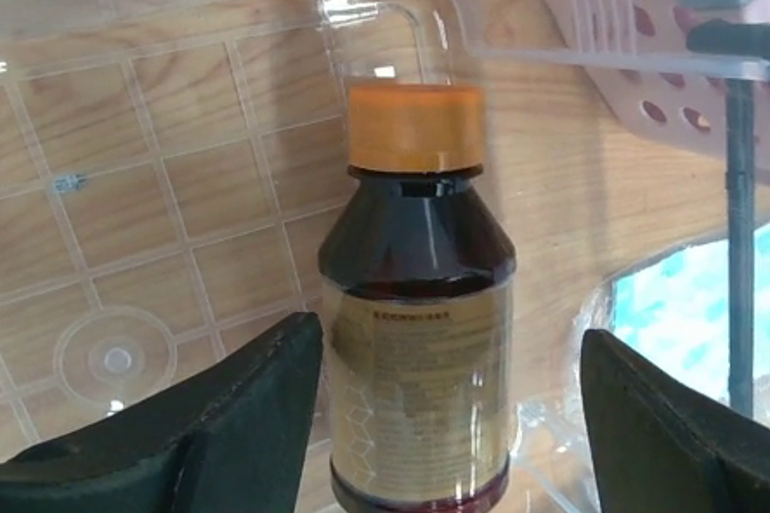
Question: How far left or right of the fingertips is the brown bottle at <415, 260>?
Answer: Probably 0.006 m to the left.

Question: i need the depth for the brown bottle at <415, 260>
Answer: 0.126 m.

